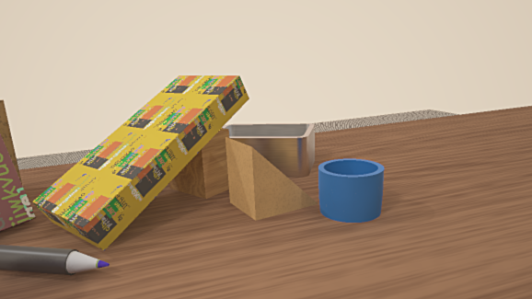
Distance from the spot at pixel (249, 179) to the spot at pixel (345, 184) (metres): 0.079 meters
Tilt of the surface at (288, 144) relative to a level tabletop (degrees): 90°
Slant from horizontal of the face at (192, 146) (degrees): 90°
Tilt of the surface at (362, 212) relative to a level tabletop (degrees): 87°
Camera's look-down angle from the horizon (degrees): 14°
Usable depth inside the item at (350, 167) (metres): 0.032 meters
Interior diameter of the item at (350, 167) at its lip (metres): 0.045 meters
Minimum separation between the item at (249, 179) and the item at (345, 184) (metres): 0.005 meters
